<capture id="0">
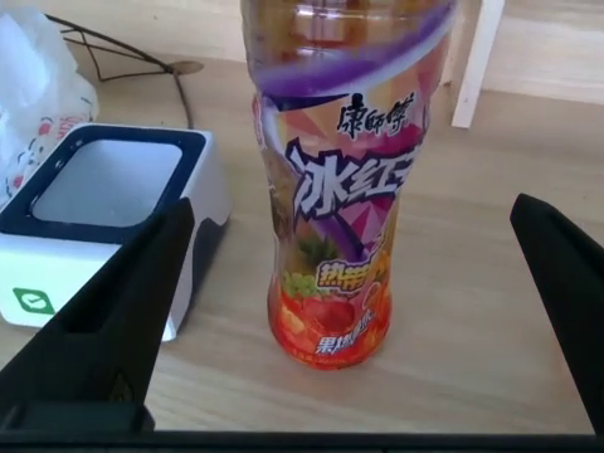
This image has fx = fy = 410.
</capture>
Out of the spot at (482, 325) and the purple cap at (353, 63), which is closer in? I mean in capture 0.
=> the purple cap at (353, 63)
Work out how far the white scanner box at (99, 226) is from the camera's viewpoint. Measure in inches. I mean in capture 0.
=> 8.0 in
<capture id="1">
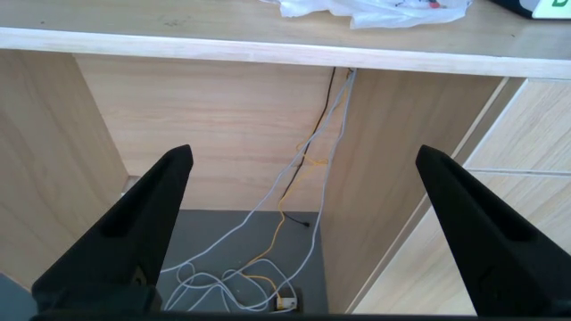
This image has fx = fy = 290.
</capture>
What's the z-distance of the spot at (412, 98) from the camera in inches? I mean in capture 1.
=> 19.0 in
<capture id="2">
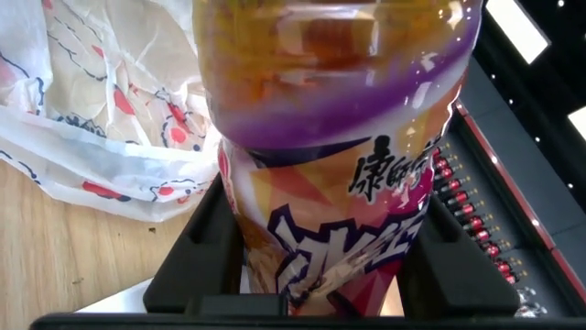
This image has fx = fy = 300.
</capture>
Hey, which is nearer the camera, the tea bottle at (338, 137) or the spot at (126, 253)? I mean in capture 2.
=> the tea bottle at (338, 137)
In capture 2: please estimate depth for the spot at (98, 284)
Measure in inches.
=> 6.5 in
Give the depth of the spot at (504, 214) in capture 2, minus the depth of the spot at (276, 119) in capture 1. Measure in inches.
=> 39.2 in
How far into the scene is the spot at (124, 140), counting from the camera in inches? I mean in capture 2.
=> 9.1 in
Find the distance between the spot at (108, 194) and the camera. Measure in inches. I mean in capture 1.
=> 37.0 in
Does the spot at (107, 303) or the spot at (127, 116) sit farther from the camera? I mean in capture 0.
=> the spot at (127, 116)
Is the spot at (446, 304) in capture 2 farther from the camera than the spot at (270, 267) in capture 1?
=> no
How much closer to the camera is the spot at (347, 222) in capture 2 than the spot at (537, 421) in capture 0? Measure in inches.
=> 4.6 in
